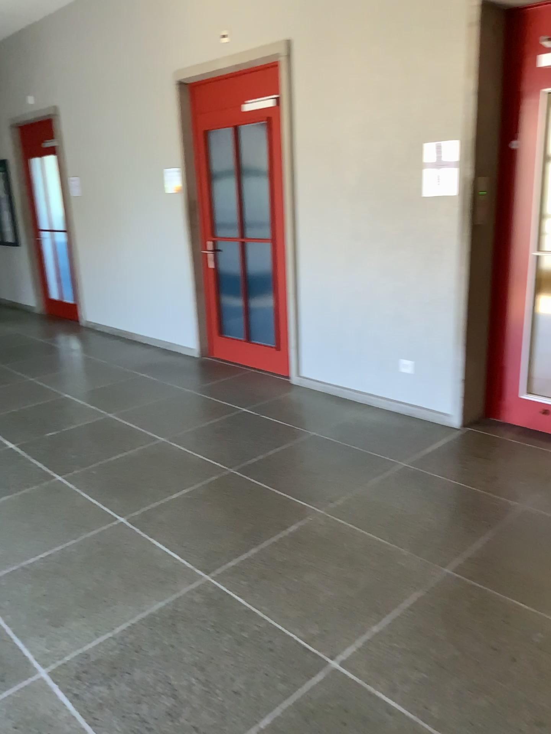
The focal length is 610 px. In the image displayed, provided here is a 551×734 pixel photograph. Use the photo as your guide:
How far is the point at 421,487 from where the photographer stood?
3.11 metres

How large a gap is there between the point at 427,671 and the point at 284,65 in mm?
3849

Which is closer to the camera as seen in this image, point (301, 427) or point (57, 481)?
point (57, 481)

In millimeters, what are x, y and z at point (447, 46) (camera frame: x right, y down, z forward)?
(959, -1733, 3379)

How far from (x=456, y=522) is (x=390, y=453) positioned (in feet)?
2.61

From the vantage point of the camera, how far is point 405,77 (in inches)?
142

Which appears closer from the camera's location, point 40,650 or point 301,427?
point 40,650

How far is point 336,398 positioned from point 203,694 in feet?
9.01

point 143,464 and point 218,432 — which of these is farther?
point 218,432

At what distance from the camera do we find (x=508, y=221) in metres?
3.59

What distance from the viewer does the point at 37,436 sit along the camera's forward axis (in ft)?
13.1

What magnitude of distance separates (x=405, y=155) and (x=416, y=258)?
0.63 m

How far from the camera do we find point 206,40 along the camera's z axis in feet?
15.7

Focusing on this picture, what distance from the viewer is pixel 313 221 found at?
4395 millimetres

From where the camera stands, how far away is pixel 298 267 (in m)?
4.58

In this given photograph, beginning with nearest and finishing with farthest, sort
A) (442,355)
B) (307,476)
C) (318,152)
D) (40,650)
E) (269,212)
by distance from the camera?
(40,650)
(307,476)
(442,355)
(318,152)
(269,212)

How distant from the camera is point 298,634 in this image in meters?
2.13

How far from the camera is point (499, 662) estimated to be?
1.96m

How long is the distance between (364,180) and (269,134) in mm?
1009

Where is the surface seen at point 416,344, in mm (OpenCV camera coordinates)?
(922, -97, 3971)

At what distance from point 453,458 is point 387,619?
1437 mm

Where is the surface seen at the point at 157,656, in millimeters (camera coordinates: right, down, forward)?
(-391, 1001, 2053)

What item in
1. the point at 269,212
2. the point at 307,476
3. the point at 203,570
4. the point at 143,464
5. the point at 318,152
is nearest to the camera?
the point at 203,570
